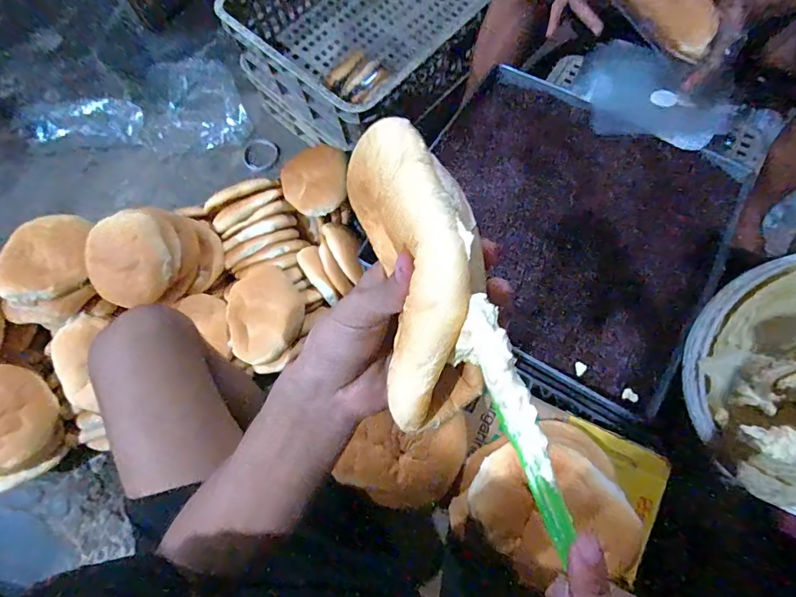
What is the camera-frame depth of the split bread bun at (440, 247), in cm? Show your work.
Opposite edges: (384, 118), (442, 420)
Actual size across the view: about 13.3 cm
Size in the image = sqrt((442 - 384)^2 + (420 - 118)^2) = 308 px
Focal length: about 450 px
Distance = focal length * actual size / size in the image = 450 * 13.3 / 308 = 19.4 cm
